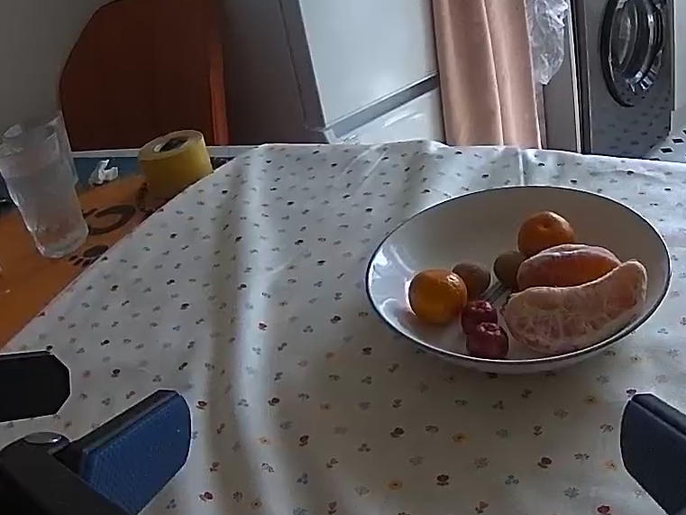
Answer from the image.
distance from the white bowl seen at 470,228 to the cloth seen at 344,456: 215 millimeters
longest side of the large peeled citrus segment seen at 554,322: 87 millimeters
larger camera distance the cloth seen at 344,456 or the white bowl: The white bowl
